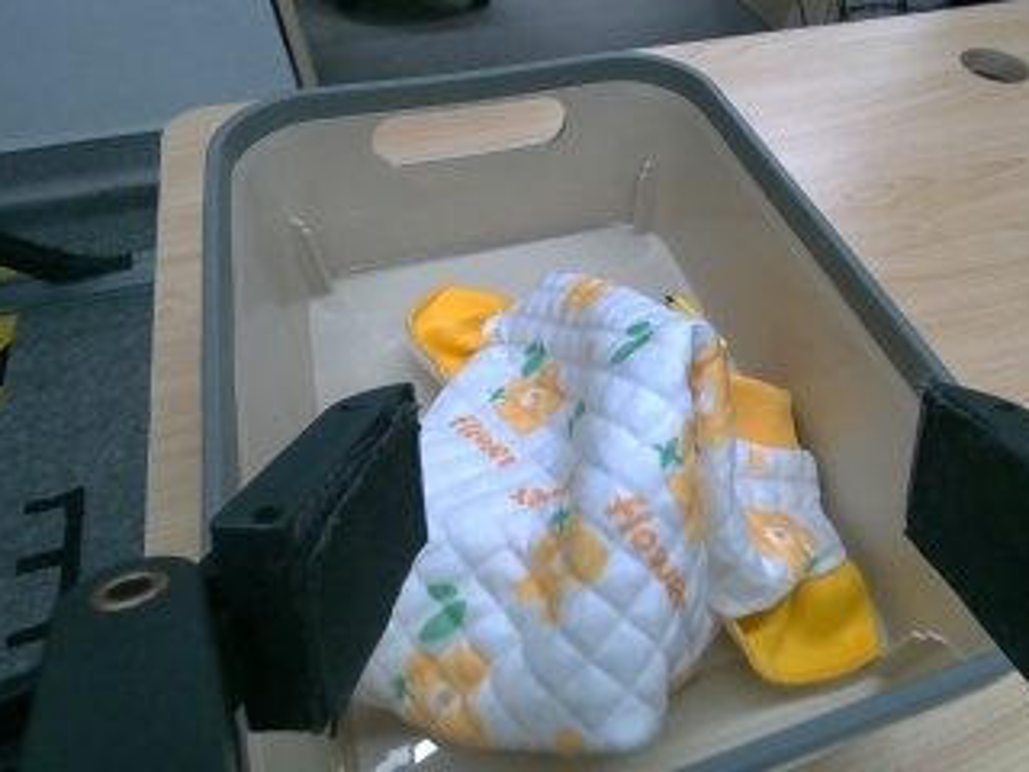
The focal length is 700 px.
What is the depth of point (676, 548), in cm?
16.2
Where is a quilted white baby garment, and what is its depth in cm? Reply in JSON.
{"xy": [625, 529], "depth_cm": 15.8}
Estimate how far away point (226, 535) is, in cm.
6.4
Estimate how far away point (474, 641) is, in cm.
17.1
